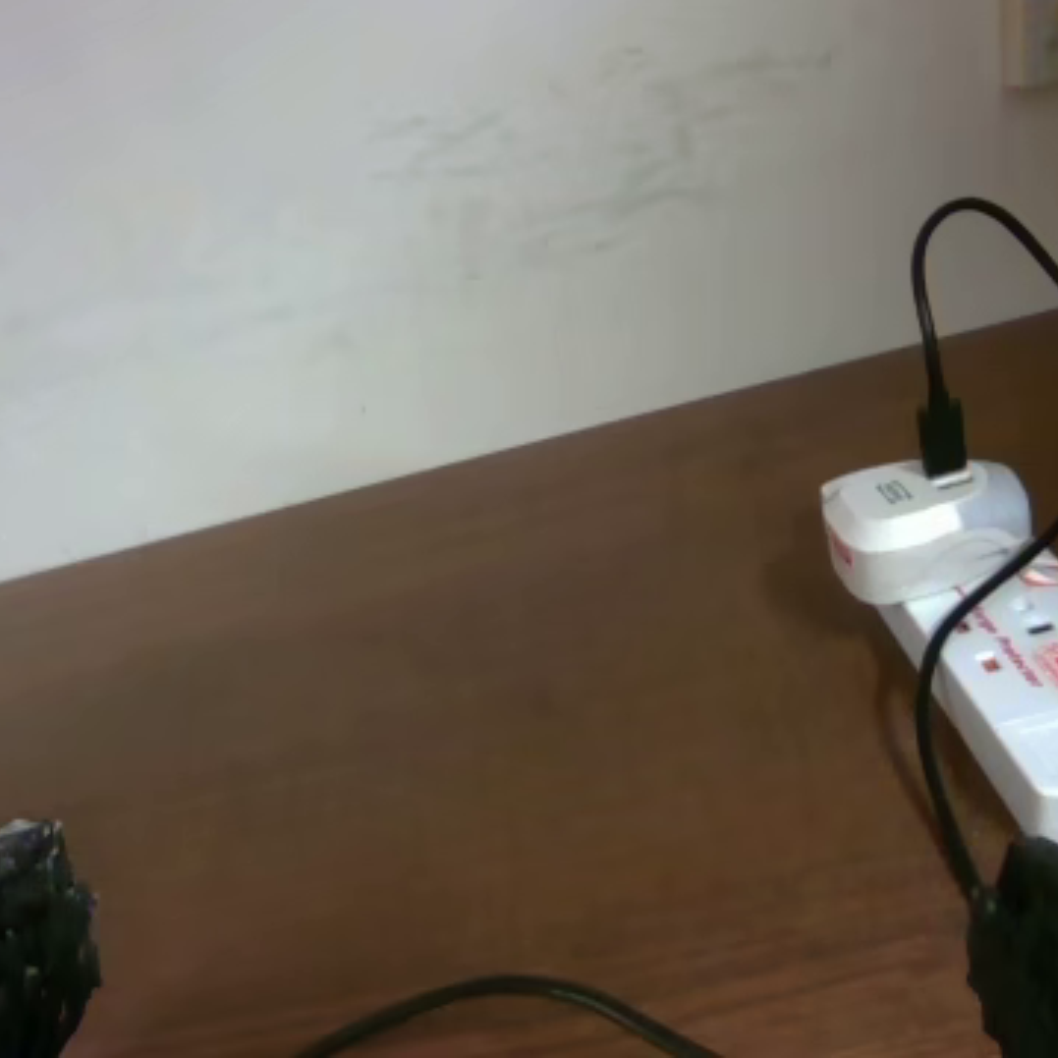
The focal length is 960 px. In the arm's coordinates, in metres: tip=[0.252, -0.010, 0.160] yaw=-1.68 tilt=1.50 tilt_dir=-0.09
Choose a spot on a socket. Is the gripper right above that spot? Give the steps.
Socket: at (1053, 691)
Spot straight below the gripper: below the image
Offset right in the image: about 0.127 m
Offset up in the image: about 0.173 m
Image right, in the arm's axes = (cos(yaw), sin(yaw)) = (cos(-1.68), sin(-1.68)) = (-0.109, -0.994)
Image up, in the arm's axes = (-sin(yaw), cos(yaw)) = (0.994, -0.109)
Move = offset right * image right + offset up * image up = 0.127 * (-0.109, -0.994) + 0.173 * (0.994, -0.109) = (0.158, -0.145) m
Target = tip + move = (0.252, -0.010) + (0.158, -0.145) = (0.410, -0.155) m
Length of the move = sqrt(0.158^2 + (-0.145)^2) = 0.214 m
Lined up (within 0.02 m)? 0.214 >= 0.02, so no
